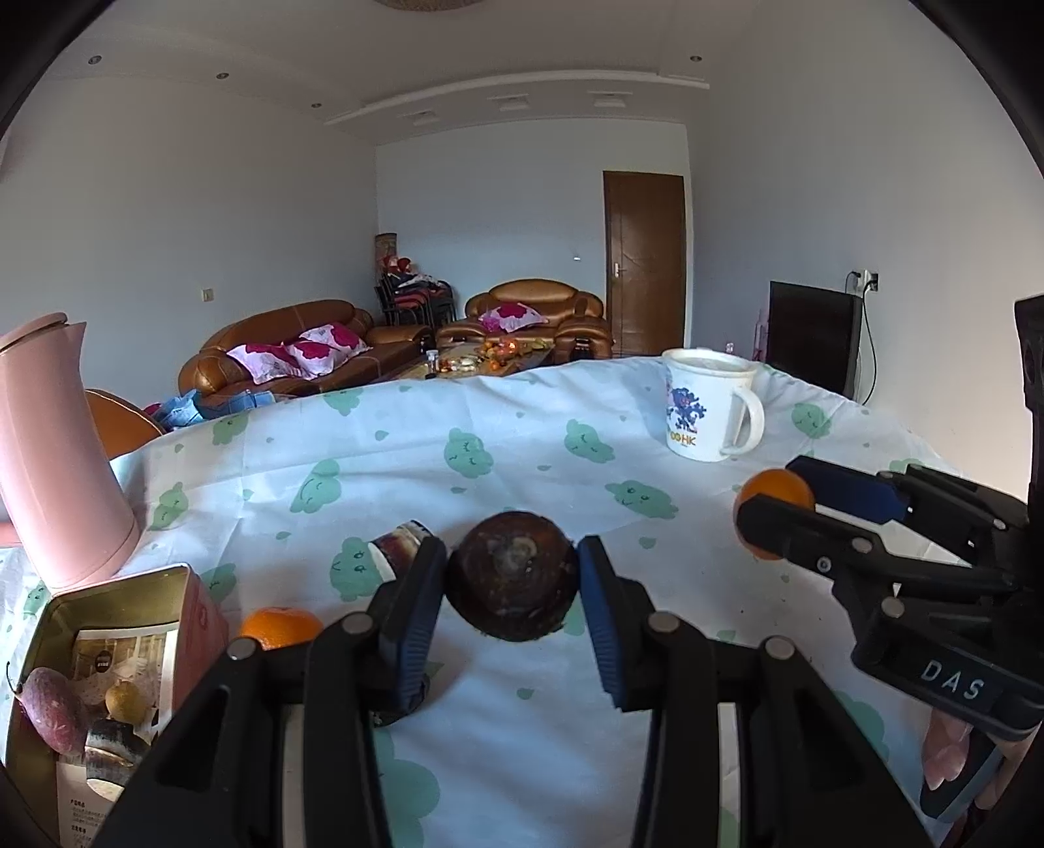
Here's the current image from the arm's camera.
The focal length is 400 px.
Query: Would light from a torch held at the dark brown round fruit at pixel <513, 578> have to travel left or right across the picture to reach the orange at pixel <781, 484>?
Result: Right.
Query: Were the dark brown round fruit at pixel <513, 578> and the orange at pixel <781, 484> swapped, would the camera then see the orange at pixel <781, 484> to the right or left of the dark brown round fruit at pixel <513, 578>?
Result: Left.
